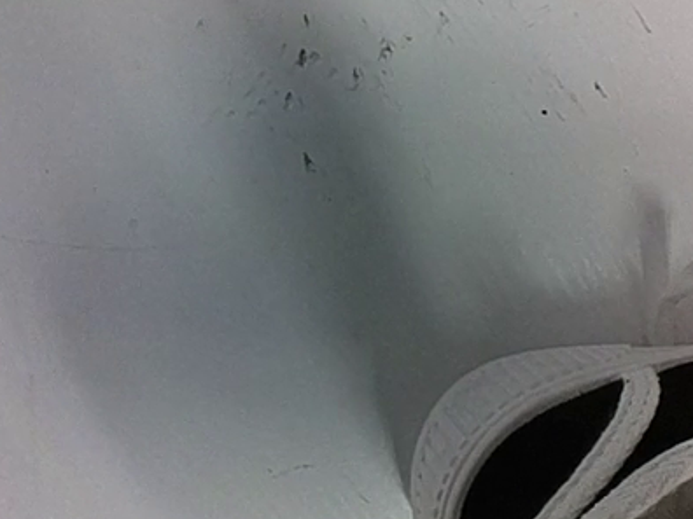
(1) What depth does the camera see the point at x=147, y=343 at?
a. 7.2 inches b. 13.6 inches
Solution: a.
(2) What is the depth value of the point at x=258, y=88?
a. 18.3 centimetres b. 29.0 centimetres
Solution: a.
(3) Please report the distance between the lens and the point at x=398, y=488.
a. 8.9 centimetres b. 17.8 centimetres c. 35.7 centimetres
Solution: b.
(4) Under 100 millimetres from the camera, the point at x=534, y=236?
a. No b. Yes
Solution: a.
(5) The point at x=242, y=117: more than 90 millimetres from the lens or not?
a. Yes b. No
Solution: a.
